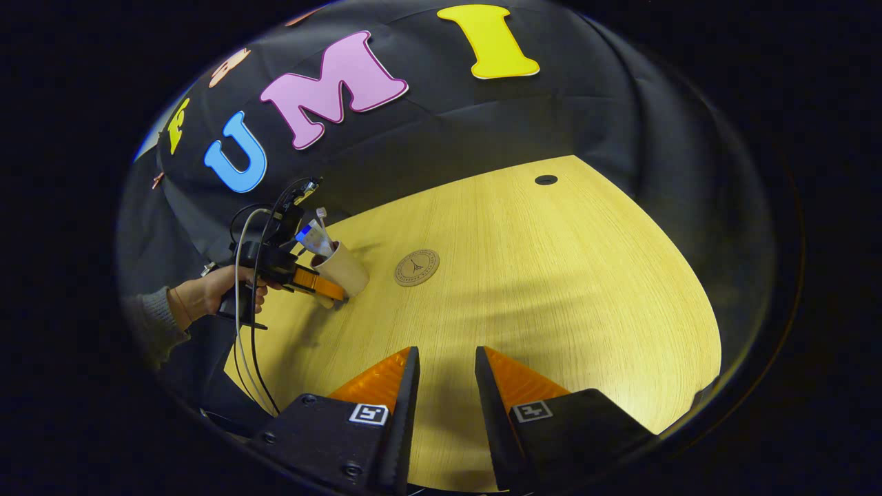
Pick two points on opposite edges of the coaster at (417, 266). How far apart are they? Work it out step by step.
Physical span ≈ 9.1 cm
Edges: (394, 278), (438, 257)
Span in the image = √((438 − 394)² + (278 − 257)²) = 49 px
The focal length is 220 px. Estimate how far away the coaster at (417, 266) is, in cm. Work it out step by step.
Distance from the camera = focal length × physical span ÷ span in the image = 220 × 9.1 ÷ 49 = 40.9 cm
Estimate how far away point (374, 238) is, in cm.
55.2
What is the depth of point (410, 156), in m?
0.547
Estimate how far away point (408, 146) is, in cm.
51.9
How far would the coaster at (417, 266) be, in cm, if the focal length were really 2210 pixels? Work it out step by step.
Distance from the camera = focal length × physical span ÷ span in the image = 2210 × 9.1 ÷ 49 = 410.4 cm
